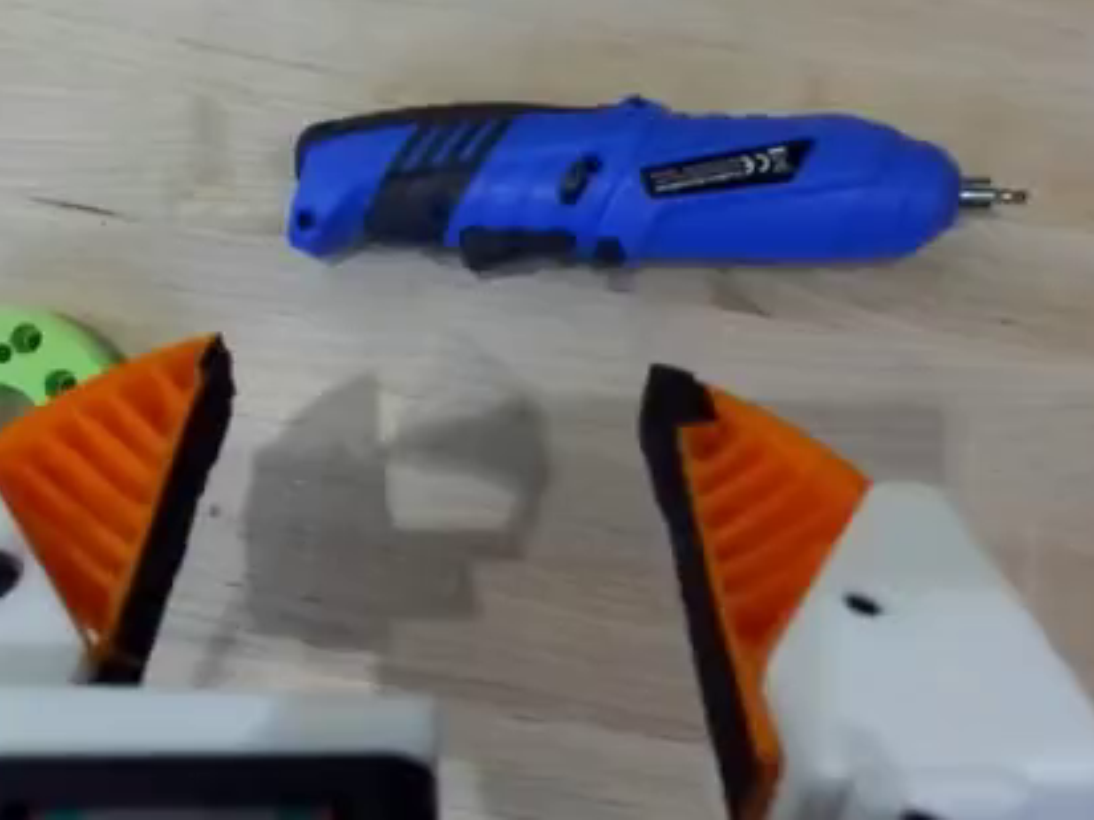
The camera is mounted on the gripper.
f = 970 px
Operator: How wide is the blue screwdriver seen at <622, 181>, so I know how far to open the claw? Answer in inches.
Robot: Approximately 1.9 inches
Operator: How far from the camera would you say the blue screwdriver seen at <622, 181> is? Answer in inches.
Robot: Approximately 11.2 inches
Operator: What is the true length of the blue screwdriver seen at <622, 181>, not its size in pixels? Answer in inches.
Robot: Approximately 7.8 inches
